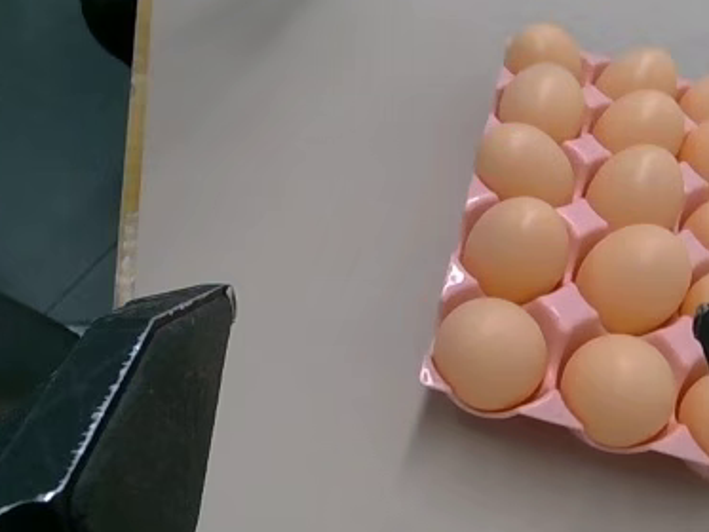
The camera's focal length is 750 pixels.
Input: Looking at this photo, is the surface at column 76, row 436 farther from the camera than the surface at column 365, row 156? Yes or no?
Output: no
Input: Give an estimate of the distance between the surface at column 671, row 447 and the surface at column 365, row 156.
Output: roughly 20.0 cm
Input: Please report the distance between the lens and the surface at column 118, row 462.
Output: roughly 6.5 cm
